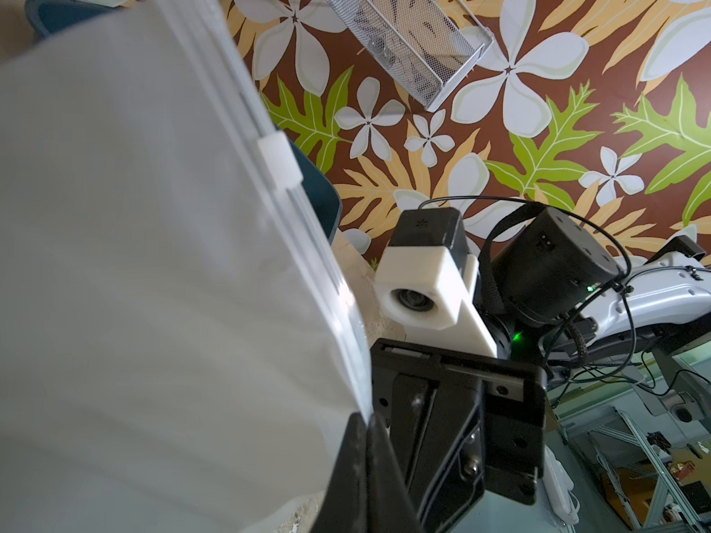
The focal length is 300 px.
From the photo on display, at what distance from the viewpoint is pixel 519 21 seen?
1.591 ft

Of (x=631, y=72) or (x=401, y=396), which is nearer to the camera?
(x=401, y=396)

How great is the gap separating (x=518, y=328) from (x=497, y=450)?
8.2 centimetres

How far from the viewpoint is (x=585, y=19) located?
0.459 m

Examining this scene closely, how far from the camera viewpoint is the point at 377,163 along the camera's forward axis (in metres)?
0.643

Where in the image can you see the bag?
[129,276]

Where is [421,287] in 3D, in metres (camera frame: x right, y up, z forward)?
(0.028, -0.008, 0.122)

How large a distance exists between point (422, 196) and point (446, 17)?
29.7 centimetres

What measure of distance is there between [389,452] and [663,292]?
357mm

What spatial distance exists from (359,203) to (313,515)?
0.543 meters

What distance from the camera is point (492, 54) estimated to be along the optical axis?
51.3 cm

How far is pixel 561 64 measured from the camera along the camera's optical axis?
1.607 feet

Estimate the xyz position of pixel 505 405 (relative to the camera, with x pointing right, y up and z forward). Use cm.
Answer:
(8.2, -7.0, 15.9)

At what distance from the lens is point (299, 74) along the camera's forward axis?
0.624 metres

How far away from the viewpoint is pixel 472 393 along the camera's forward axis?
0.146 metres

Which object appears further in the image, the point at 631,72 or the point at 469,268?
the point at 631,72

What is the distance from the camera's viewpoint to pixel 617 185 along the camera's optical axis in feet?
1.739

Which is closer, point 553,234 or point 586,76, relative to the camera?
point 553,234
